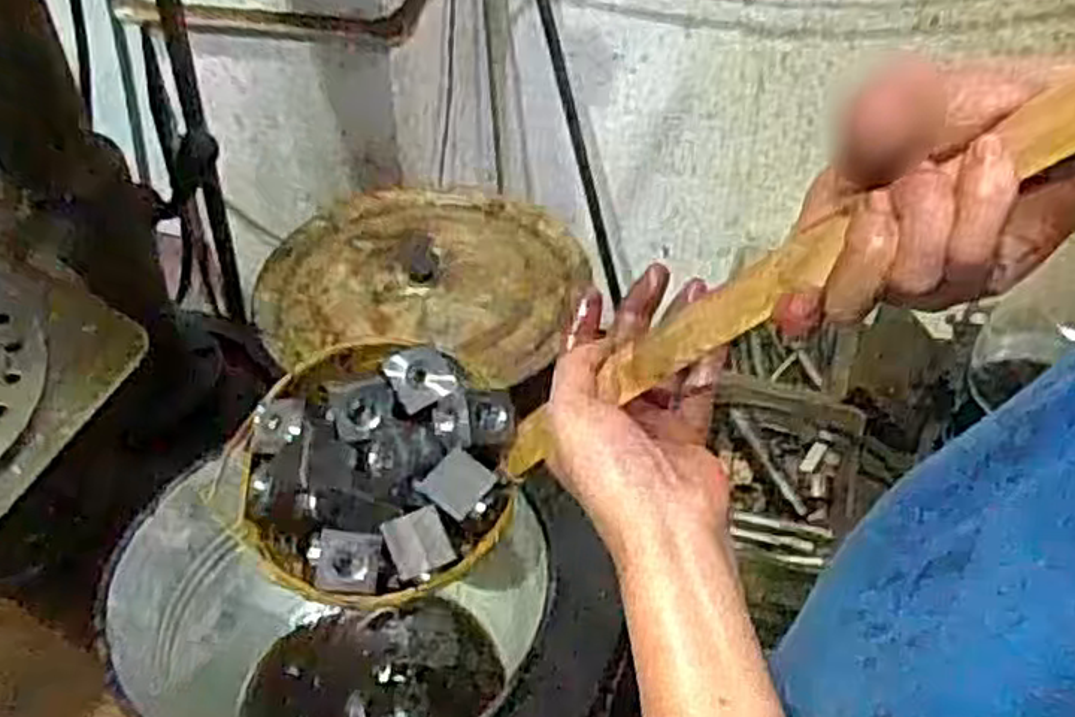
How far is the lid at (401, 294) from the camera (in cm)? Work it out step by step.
Opposite edges: (258, 272), (580, 302)
True size ≈ 25.8 cm
Size in the image = sqrt((580 - 258)^2 + (302 - 272)^2) = 323 px
Focal length ≈ 1000 px
Distance = focal length * true size / size in the image = 1000 * 25.8 / 323 = 79.9 cm
